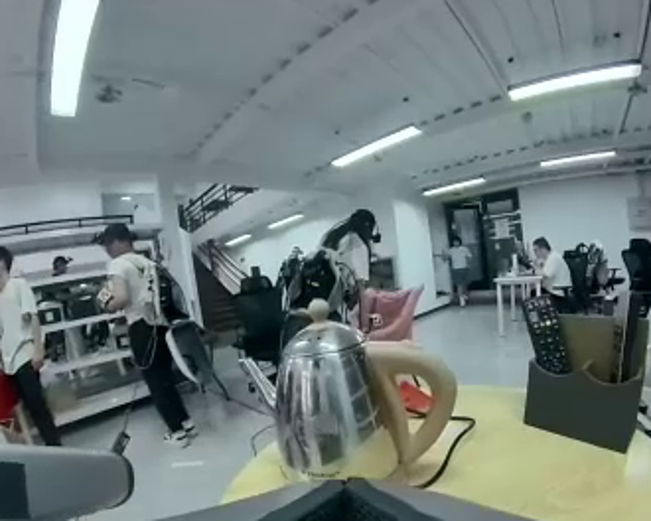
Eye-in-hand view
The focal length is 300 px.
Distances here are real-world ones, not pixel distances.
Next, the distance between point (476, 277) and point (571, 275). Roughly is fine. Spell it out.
One hundred ninety-eight centimetres.
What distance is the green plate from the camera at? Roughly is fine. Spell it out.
Not in view.
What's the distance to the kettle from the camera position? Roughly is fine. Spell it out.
Twenty-seven centimetres.
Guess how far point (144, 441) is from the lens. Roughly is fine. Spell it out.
One hundred eighty-nine centimetres.
